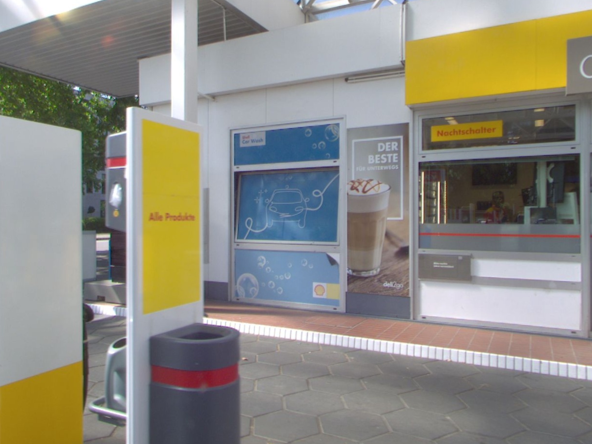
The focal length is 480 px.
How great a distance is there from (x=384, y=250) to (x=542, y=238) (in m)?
1.95

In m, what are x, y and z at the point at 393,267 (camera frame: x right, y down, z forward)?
(1.34, 0.61, 6.68)

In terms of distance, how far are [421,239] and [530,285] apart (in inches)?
55.2

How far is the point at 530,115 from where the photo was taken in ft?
23.0

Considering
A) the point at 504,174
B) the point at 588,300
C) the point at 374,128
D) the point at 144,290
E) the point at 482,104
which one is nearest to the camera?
the point at 588,300

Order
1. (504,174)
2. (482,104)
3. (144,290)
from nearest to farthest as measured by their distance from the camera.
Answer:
1. (482,104)
2. (144,290)
3. (504,174)

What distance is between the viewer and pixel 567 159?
586cm

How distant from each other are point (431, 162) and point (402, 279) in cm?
158

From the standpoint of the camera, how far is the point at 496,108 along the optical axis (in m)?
6.15

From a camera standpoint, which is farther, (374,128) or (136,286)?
(136,286)

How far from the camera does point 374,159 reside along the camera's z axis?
6.83 metres

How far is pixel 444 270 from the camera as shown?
6.36 metres

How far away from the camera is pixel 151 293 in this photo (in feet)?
24.3

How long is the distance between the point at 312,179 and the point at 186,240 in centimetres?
550

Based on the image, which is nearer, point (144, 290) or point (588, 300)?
point (588, 300)

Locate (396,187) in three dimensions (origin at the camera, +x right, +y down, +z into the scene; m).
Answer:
(1.39, -0.47, 6.68)

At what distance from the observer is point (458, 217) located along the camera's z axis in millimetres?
11166

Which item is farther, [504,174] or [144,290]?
[504,174]

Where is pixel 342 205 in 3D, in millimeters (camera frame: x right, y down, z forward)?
(665, -233, 7033)

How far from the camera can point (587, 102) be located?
5.72 m

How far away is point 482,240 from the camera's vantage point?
623 cm

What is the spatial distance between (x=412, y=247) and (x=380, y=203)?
73cm

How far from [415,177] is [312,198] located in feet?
5.18
